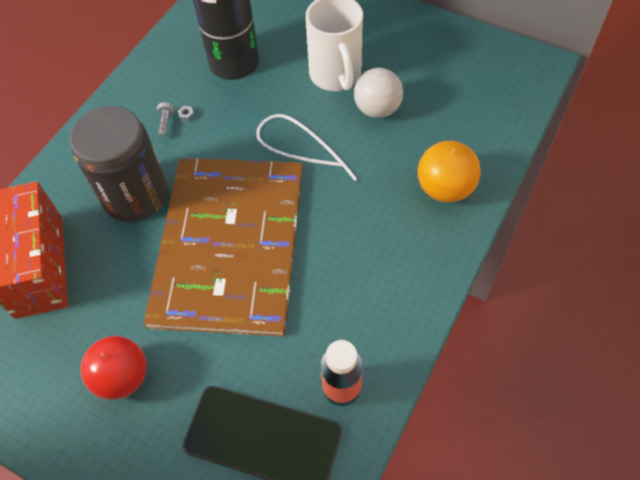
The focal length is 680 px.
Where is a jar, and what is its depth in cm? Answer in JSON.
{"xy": [119, 163], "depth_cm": 77.9}
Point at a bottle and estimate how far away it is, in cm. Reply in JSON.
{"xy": [341, 373], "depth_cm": 67.6}
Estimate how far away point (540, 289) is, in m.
1.783
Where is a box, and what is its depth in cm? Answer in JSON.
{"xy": [31, 252], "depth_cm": 76.8}
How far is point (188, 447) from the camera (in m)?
0.727
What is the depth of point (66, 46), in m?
2.288
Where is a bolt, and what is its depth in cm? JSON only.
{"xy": [164, 114], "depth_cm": 95.0}
